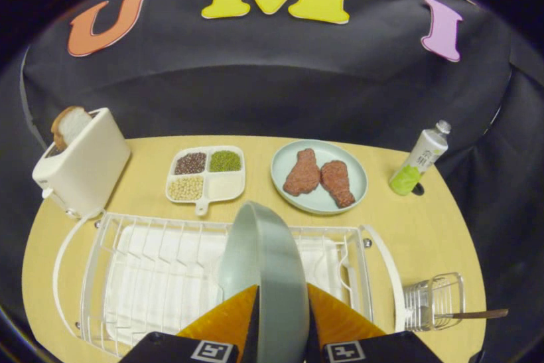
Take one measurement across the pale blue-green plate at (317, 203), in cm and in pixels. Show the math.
Real span ≈ 21.4 cm
Edges: (272, 161), (365, 193)
Apparent span = √((365 − 272)² + (193 − 161)²) = 98 px
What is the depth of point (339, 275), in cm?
31.4
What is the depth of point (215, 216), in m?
0.376
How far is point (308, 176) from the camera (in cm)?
43.9
